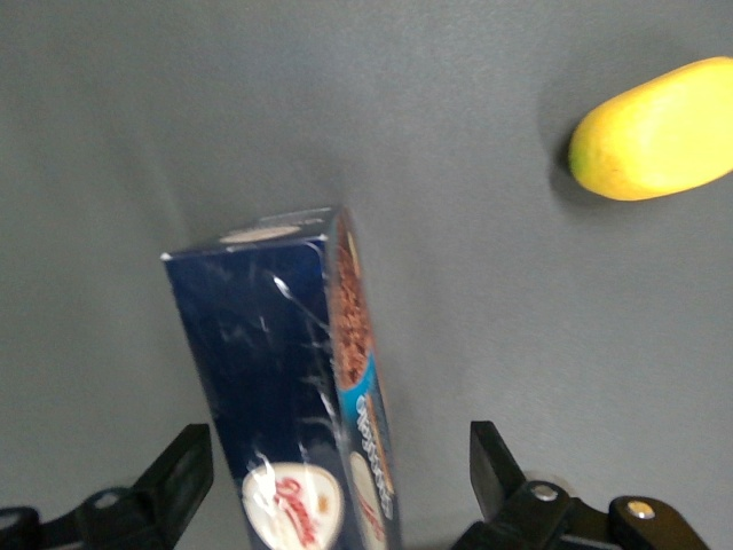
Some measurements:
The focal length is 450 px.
1. what is distance between the point at [407, 245] and the point at [536, 146]
[a] 8.5 cm [b] 4.8 cm
a
2. Which is the more faraway one, the point at [407, 245] or the point at [299, 287]?
[a] the point at [299, 287] [b] the point at [407, 245]
b
3. The point at [550, 390] — depth?
[a] 26.5 cm [b] 48.1 cm [c] 87.3 cm [d] 14.6 cm
a
4. Less than 40 cm from the camera: is that where the point at [536, 146] is?
[a] Yes [b] No
a
5. Distance of the point at [50, 238] from the lens?
[a] 43.6 cm [b] 25.4 cm
b
6. How far do you reckon the point at [186, 262] is from the point at [50, 238]?
[a] 38.3 cm [b] 9.4 cm [c] 19.0 cm
c
7. Depth estimate for the point at [504, 41], please.
[a] 21.9 cm [b] 81.9 cm [c] 42.4 cm [d] 158.4 cm
a
8. The point at [186, 262] — depth?
[a] 25.4 cm [b] 12.0 cm [c] 53.9 cm [d] 114.4 cm
b
